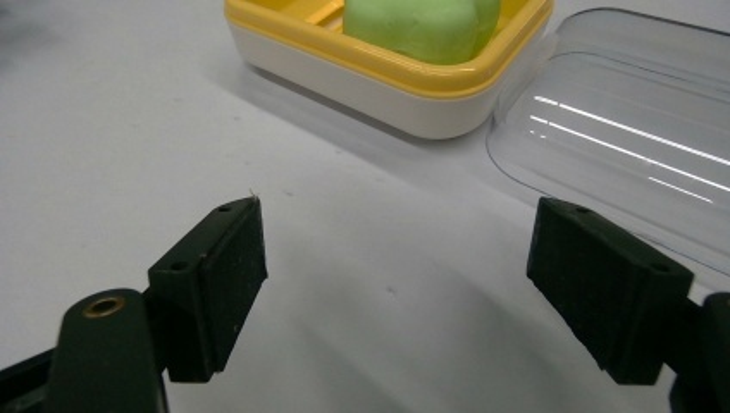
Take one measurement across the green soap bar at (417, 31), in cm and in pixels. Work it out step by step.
Actual size ≈ 5.8 cm
Edge pixels: (345, 31), (491, 31)
Size in the image = 491 − 345 = 146 px
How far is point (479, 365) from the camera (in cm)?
10.4
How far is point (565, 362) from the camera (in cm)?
10.3
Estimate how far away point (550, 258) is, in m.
0.09
